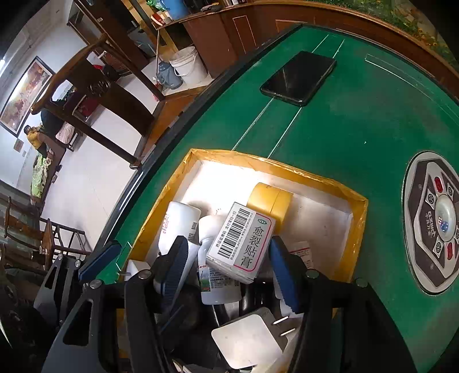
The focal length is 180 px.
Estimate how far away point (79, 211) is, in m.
1.55
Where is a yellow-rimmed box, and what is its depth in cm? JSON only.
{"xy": [356, 229], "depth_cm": 10.8}
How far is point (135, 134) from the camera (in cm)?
159.0
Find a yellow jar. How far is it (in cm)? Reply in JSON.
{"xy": [269, 200], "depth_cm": 13.5}
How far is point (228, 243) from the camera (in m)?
0.12
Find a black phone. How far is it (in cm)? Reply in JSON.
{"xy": [300, 76], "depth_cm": 21.3}
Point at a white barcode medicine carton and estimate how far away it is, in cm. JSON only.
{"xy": [242, 238], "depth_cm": 11.7}
